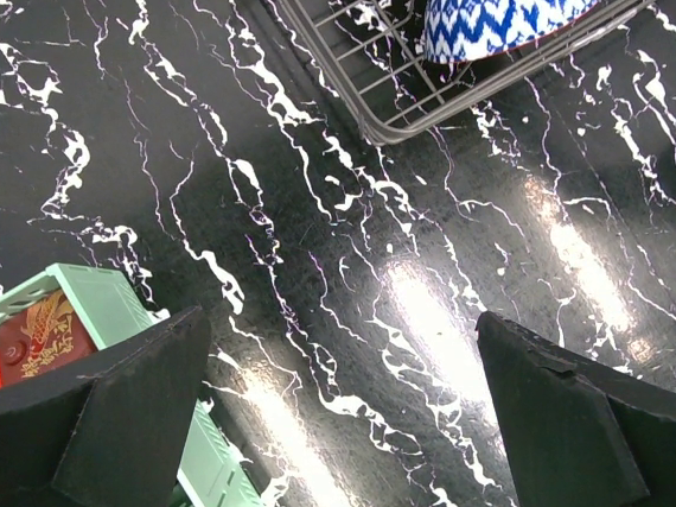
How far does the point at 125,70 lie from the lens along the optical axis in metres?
0.355

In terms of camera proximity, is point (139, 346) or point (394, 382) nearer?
point (139, 346)

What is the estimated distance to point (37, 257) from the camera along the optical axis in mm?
338

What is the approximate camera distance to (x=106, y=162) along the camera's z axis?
348 millimetres

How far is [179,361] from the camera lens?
12.1 cm

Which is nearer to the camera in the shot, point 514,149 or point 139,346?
point 139,346

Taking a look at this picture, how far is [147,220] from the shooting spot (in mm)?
345

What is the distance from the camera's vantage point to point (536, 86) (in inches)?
14.83

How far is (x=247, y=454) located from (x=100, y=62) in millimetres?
312

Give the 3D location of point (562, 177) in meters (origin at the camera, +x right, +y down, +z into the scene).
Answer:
(0.183, -0.062, 0.371)

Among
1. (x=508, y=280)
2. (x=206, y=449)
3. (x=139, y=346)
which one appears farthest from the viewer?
(x=508, y=280)

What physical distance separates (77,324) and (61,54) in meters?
0.219

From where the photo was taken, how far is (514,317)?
357mm

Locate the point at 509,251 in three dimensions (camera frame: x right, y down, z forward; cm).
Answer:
(13.6, -0.2, 36.2)

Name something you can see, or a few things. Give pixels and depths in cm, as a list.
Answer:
- basket [101, 304]: 27.4 cm
- zigzag bowl [510, 13]: 26.8 cm

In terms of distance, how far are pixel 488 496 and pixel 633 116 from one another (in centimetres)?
33.1

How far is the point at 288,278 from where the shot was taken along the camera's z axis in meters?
0.348

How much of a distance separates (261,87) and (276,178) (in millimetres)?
73
